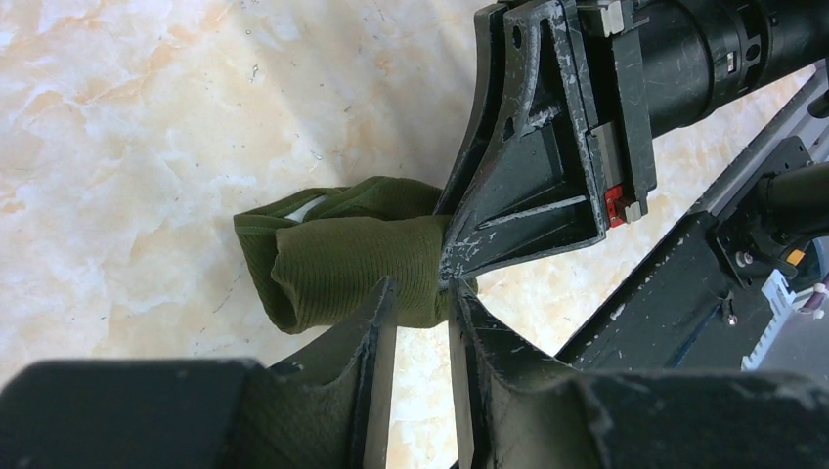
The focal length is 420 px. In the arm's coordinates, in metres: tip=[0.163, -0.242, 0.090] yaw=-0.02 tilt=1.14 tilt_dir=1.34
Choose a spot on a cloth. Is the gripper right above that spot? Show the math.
Cloth: pixel (367, 236)
Going straight down, the gripper lands at: (358, 302)
Offset right in the picture ~ -0.009 m, ignoring height (the point only appears right of the landing spot because of the viewpoint)
Offset up in the picture ~ 0.025 m
Picture right, in the arm's axes = (cos(yaw), sin(yaw)) = (cos(-0.02), sin(-0.02)) = (1.000, -0.020)
Picture up, in the arm's axes = (-sin(yaw), cos(yaw)) = (0.020, 1.000)
Move = offset right * picture right + offset up * picture up = -0.009 * (1.000, -0.020) + 0.025 * (0.020, 1.000) = (-0.008, 0.025) m
Goal = tip + move = (0.163, -0.242) + (-0.008, 0.025) = (0.155, -0.217) m
Length of the move = sqrt((-0.008)**2 + 0.025**2) = 0.026 m
Lined up (within 0.02 m)? 0.026 >= 0.02, so no
